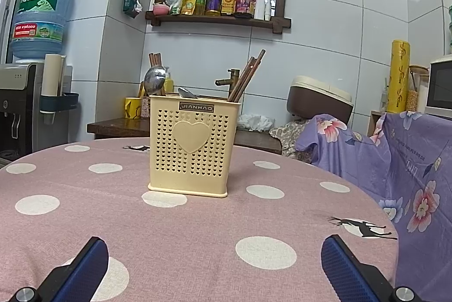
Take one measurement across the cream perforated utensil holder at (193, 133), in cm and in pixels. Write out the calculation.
Actual size: about 12.9 cm
Opposite edges: (150, 142), (232, 149)
Size in the image = sqrt((232 - 150)^2 + (149 - 142)^2) = 82 px
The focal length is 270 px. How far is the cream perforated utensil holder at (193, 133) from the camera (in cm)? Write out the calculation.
Depth = focal length * actual size / size in the image = 270 * 12.9 / 82 = 42.5 cm
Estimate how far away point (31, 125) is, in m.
0.89
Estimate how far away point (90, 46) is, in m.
1.02
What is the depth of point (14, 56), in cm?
90.9
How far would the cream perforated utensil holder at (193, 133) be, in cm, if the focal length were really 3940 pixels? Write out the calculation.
Depth = focal length * actual size / size in the image = 3940 * 12.9 / 82 = 619.8 cm
